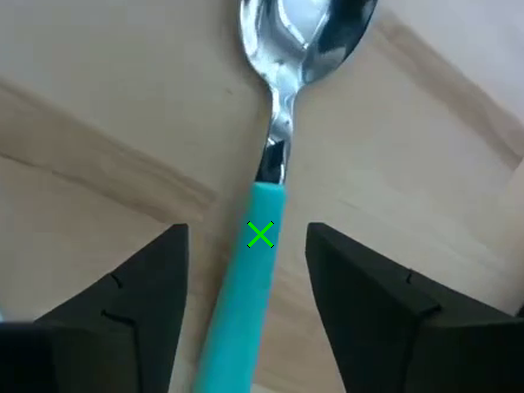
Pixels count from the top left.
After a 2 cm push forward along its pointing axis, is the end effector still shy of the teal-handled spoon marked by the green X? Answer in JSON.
{"answer": false}
